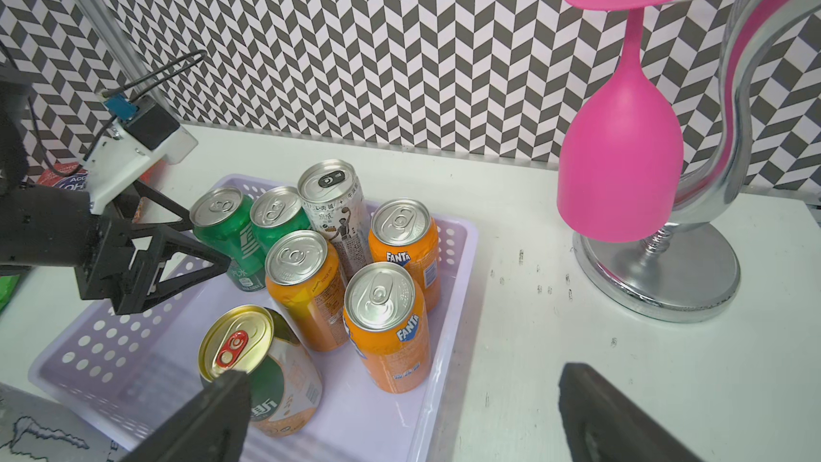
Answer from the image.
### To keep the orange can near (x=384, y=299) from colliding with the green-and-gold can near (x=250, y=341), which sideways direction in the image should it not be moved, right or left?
Left

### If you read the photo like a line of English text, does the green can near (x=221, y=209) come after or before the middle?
Before

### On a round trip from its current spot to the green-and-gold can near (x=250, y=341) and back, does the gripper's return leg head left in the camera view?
No

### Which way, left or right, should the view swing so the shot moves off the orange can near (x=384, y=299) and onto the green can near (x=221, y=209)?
Left

